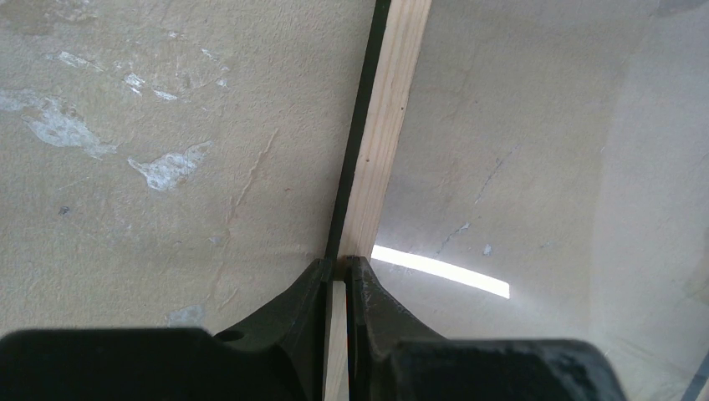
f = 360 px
[request] Is the wood rail at (380, 151) sitting left or right of the fingertips?
[reply] Right.
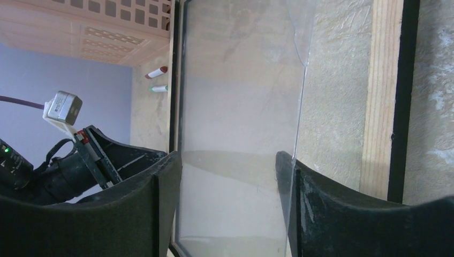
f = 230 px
[request] Is the rail at (381, 97) sitting left or right of the fingertips?
[reply] Right.
